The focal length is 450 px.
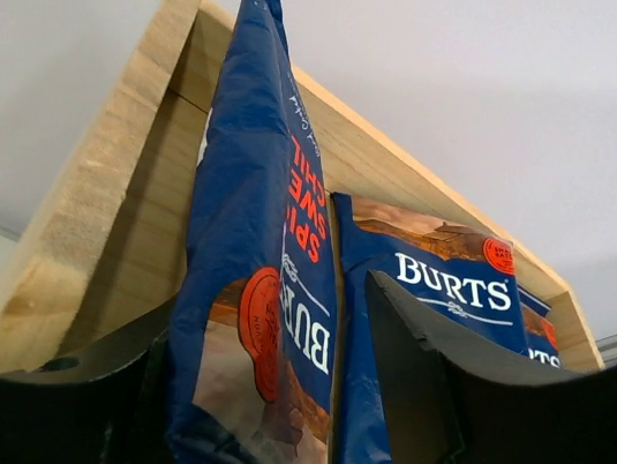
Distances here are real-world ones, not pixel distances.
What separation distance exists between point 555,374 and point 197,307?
0.060 m

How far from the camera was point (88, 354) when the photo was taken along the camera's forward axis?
0.079 m

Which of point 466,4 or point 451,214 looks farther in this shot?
point 466,4

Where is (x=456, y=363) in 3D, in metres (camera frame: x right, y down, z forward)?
(0.025, 0.022, 0.076)

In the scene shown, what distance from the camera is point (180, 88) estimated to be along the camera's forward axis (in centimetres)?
23.9

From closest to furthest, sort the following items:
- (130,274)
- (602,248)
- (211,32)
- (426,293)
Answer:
1. (130,274)
2. (211,32)
3. (426,293)
4. (602,248)

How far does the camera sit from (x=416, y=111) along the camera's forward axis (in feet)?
1.364

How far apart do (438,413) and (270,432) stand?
0.032 metres

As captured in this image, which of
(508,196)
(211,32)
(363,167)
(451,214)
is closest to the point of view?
(211,32)

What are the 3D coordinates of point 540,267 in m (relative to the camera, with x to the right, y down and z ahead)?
(0.190, 0.029, 0.369)

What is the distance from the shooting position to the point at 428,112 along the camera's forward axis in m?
0.417

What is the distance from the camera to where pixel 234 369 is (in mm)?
83

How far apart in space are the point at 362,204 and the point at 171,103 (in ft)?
0.423

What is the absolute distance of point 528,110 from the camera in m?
0.411

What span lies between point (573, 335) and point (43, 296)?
399 millimetres

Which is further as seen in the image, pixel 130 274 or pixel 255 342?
pixel 130 274

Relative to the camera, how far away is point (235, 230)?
95 millimetres

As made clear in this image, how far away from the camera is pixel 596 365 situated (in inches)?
13.95

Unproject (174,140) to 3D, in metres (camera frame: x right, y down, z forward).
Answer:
(-0.068, -0.046, 0.226)

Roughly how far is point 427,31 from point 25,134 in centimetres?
40.4

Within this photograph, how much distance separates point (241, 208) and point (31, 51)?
0.399 meters

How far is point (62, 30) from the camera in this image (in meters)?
0.371

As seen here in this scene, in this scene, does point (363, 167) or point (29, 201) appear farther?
point (29, 201)
